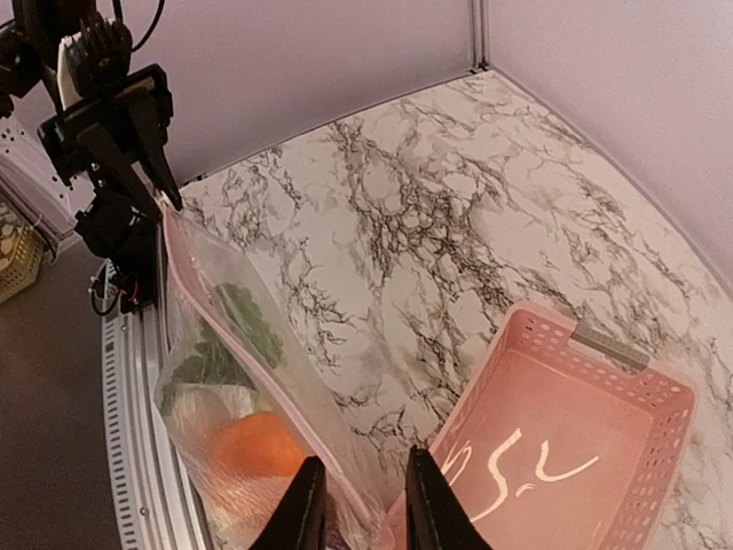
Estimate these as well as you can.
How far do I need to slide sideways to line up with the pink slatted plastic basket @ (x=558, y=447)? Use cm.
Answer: Right 20.0 cm
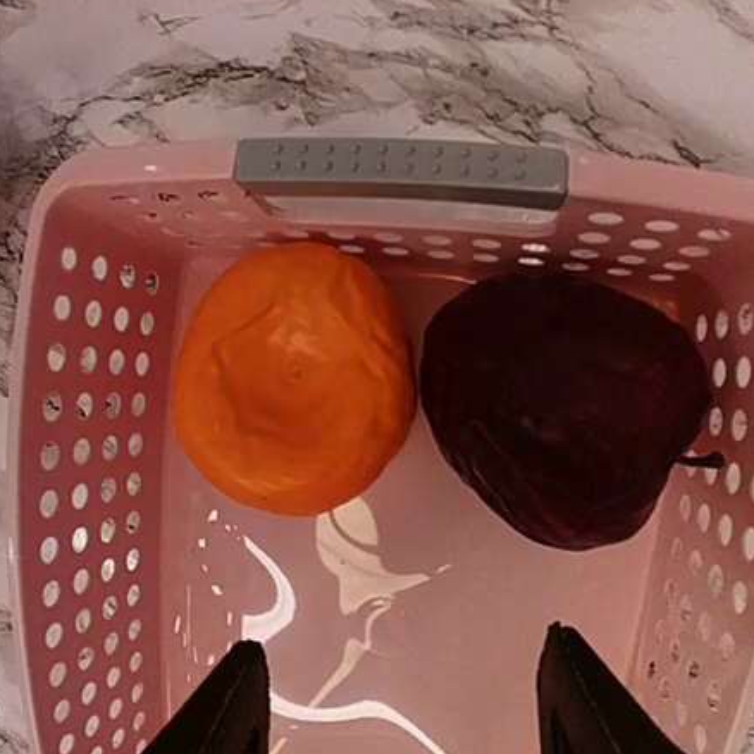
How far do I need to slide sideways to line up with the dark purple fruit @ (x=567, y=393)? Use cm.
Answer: Right 4.2 cm
